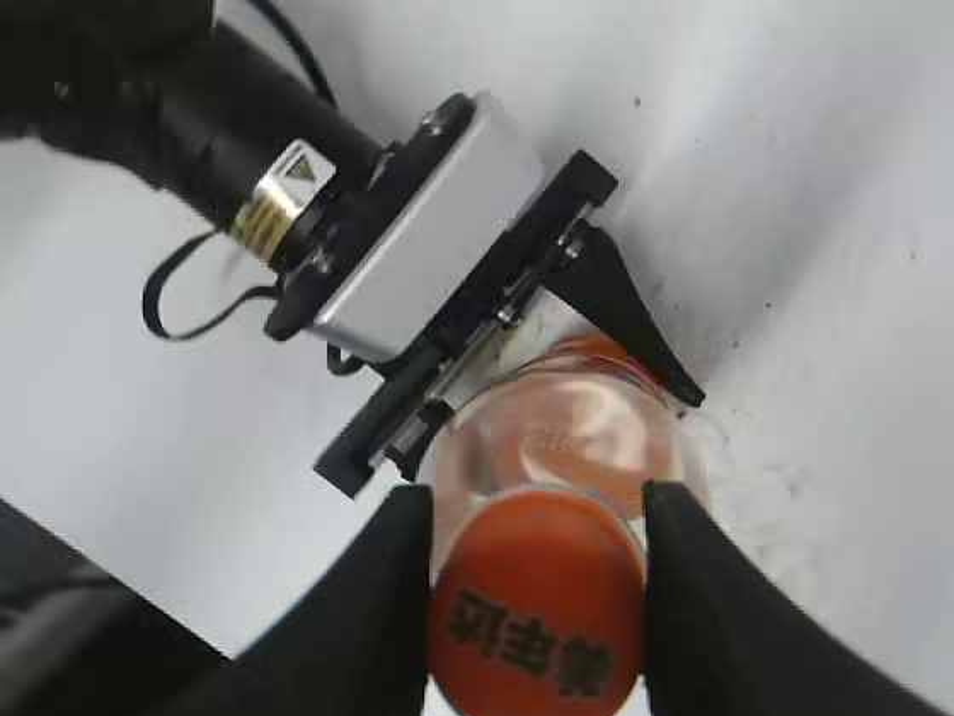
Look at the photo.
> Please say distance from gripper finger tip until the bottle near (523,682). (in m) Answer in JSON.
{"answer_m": 0.023}
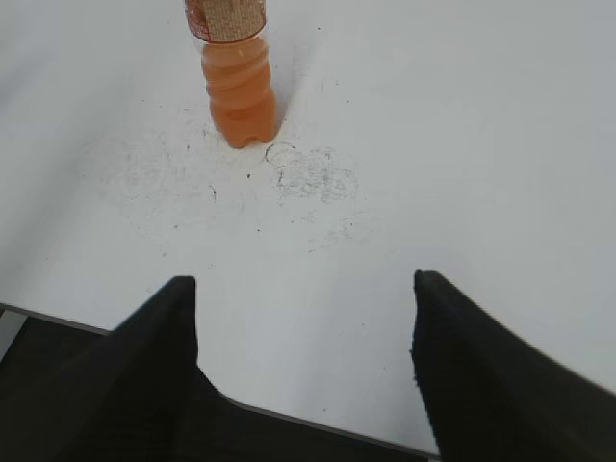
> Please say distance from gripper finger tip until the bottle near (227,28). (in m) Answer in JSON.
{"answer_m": 0.257}
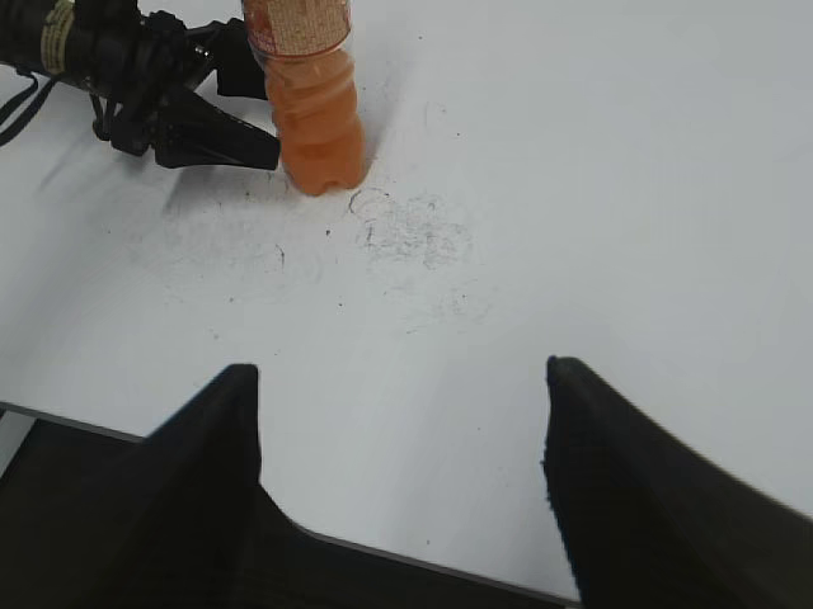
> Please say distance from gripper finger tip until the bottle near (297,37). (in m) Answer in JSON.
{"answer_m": 0.257}
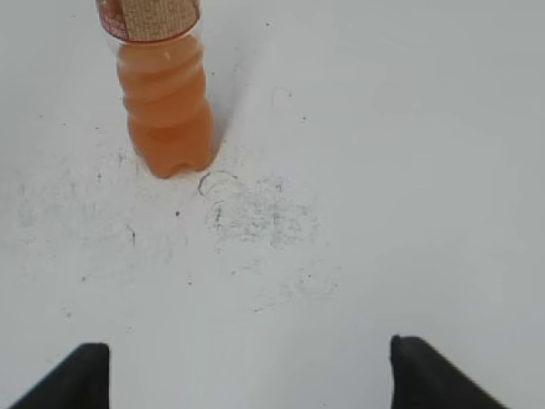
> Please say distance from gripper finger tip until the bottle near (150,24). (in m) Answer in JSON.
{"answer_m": 0.258}
